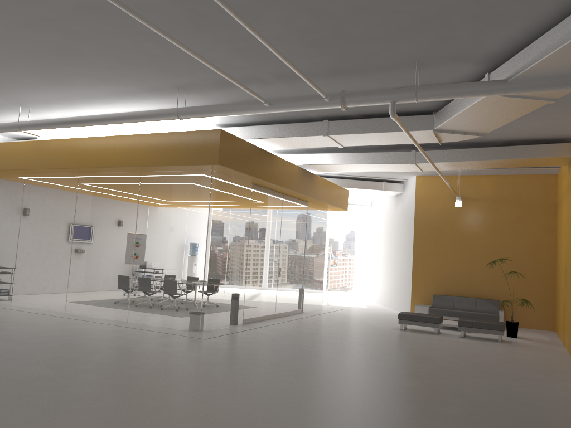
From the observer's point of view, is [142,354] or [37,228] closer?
[142,354]

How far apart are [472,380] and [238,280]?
18.2ft

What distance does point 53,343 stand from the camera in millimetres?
7919

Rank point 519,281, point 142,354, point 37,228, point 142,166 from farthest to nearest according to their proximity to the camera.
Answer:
1. point 519,281
2. point 37,228
3. point 142,166
4. point 142,354

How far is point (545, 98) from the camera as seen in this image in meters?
7.07

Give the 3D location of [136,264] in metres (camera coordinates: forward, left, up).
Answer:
(10.70, 3.23, -1.09)

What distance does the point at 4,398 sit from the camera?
16.6 ft

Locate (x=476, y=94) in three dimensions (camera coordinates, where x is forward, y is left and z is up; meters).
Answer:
(6.72, -2.60, 1.63)

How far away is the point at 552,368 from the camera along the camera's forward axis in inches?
336

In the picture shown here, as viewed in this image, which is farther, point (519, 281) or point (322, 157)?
point (519, 281)

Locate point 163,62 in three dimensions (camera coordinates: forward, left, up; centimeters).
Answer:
(766, 189, 235)

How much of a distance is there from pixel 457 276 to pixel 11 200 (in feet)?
41.9

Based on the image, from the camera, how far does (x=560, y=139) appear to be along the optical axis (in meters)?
10.6

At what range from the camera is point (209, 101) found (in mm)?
9538

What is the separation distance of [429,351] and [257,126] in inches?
227

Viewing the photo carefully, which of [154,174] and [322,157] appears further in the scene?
[322,157]

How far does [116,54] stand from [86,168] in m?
4.18

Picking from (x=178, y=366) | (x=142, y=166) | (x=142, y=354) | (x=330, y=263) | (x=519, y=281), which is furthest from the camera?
(x=330, y=263)

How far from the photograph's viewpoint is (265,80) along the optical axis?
818 centimetres

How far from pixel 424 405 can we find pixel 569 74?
14.6ft

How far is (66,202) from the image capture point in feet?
38.7

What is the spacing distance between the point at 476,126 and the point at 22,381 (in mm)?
7869

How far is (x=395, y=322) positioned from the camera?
13590 millimetres
